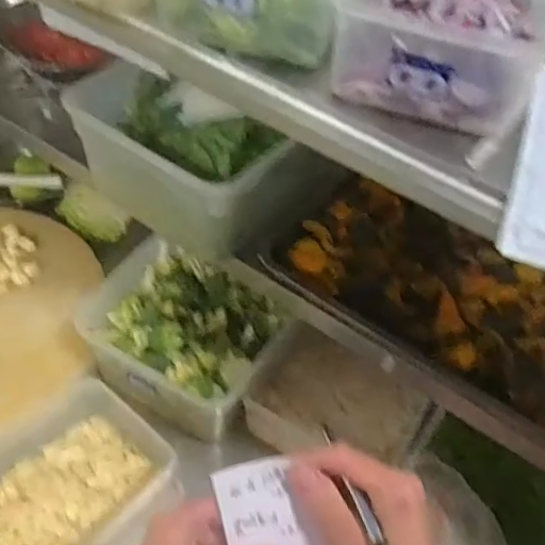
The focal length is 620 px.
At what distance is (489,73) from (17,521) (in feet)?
2.622

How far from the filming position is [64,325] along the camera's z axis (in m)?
1.012

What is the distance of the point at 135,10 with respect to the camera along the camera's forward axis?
0.666m

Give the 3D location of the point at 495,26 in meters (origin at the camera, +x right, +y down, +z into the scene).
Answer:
(0.226, -0.250, 0.630)

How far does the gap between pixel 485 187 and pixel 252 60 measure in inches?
10.75

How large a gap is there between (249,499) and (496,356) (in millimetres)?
436

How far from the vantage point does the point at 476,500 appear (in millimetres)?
833

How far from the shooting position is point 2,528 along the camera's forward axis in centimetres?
84.7

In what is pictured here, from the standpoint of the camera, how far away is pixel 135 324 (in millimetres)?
986

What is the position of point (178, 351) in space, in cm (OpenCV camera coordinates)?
(-14.7, 12.4, 96.6)

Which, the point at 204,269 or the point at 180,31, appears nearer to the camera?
the point at 180,31

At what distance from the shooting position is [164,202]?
78.7 cm

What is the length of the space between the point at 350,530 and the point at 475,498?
1.629 ft

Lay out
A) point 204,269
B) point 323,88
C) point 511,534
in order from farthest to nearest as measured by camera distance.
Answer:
1. point 204,269
2. point 511,534
3. point 323,88

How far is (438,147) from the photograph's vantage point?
592 millimetres

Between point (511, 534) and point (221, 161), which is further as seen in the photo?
point (511, 534)

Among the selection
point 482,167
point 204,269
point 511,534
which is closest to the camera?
point 482,167

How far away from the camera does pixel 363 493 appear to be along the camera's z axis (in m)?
0.419

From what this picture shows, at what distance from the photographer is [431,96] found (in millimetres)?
567

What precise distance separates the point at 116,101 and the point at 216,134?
0.180 m

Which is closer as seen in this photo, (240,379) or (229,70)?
(229,70)

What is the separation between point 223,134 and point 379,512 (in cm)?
54.5

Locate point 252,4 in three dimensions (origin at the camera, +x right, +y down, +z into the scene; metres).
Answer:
(-0.019, -0.258, 0.599)
